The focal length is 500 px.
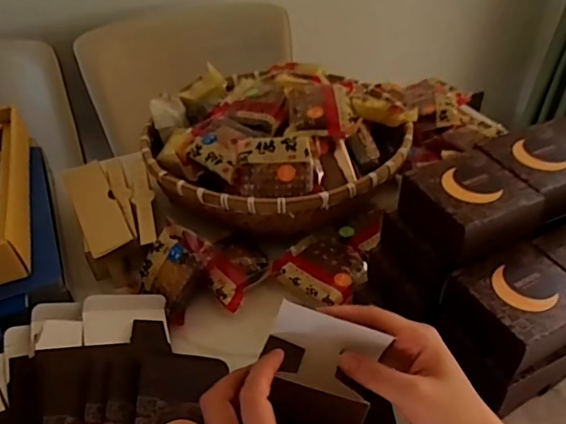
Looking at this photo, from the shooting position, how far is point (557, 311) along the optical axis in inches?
15.04

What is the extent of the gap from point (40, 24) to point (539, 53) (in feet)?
5.148

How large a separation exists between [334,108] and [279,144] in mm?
84

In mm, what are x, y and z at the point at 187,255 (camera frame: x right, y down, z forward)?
(-104, 49, 549)

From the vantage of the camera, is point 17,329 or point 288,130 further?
point 288,130

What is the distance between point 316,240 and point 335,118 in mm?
147

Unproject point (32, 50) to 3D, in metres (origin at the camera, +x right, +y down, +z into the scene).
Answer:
(-0.460, -0.296, 0.943)

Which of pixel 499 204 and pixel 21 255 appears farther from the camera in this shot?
pixel 21 255

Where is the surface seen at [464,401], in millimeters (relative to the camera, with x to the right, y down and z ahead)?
(122, 128, 330)

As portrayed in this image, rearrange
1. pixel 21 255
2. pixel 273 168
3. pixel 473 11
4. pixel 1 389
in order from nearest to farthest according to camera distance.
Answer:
pixel 1 389
pixel 21 255
pixel 273 168
pixel 473 11

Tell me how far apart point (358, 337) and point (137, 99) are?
830 millimetres

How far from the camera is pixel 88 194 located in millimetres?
612

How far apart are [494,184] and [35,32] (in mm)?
1359

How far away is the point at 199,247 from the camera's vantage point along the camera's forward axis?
56.8cm

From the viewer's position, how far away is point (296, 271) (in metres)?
0.563

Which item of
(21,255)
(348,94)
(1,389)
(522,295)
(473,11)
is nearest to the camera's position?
(522,295)

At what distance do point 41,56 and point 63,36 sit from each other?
1.748 feet

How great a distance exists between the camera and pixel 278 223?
575mm

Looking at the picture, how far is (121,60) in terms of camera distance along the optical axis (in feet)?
3.328

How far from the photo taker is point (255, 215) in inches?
22.46

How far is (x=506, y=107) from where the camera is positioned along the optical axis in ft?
6.324

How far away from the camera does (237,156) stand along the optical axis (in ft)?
1.900

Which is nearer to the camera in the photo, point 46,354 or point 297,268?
point 46,354
